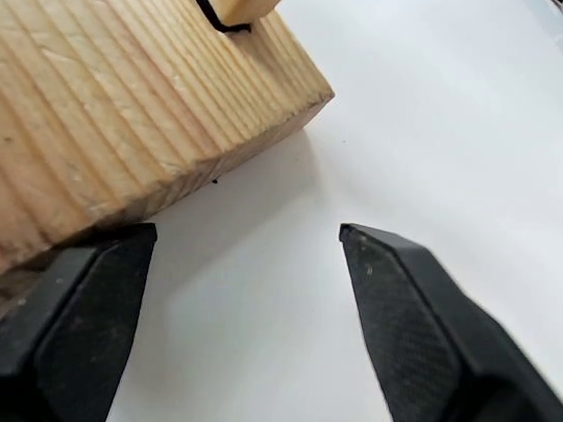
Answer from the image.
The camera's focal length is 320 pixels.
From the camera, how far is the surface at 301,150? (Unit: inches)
Around 5.4 inches.

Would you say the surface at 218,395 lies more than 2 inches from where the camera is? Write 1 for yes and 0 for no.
1

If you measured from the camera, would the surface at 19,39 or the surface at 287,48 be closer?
The surface at 19,39, by the look of it.

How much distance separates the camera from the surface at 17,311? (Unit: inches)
Close to 2.1 inches.

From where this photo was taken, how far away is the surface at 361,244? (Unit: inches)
About 3.5 inches from the camera.

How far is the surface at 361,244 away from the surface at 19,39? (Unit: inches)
Roughly 4.0 inches in a straight line.

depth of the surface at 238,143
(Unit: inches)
About 3.8 inches from the camera.

